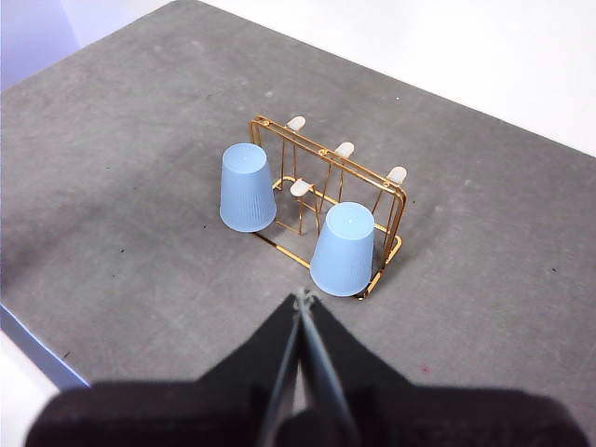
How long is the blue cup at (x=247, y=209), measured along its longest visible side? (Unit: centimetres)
Approximately 12.2 centimetres.
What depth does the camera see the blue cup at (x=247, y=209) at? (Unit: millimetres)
Approximately 554 millimetres.
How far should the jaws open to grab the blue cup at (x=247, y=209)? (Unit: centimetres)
Approximately 6.5 centimetres.
